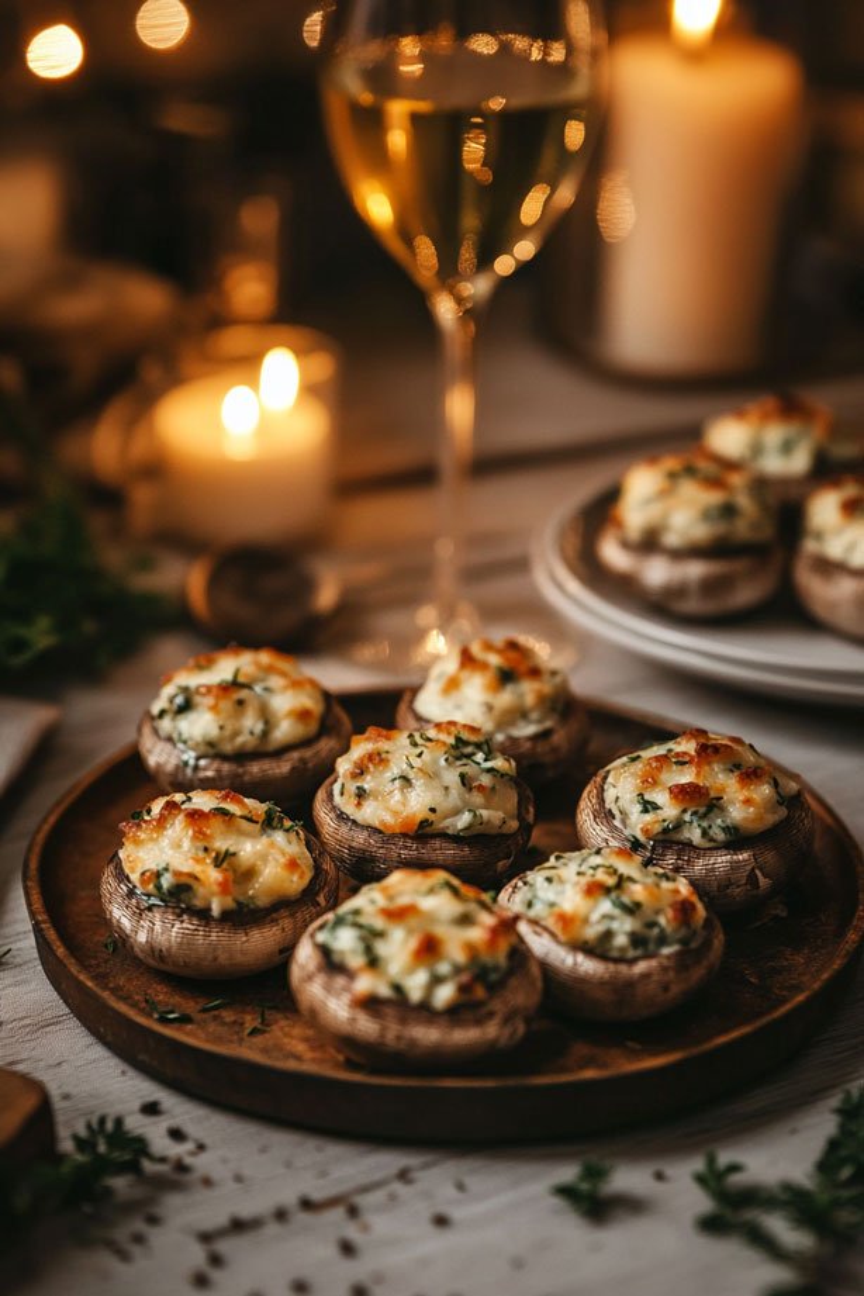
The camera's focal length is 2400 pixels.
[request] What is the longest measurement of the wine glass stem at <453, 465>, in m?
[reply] around 0.103 m
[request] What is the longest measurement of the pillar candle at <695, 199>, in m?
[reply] around 0.124 m
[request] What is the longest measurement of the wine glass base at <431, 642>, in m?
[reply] around 0.074 m
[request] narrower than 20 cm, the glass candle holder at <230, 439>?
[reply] yes
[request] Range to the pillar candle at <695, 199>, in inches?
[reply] About 34.6 in from the camera.
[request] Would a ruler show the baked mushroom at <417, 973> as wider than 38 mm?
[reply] yes
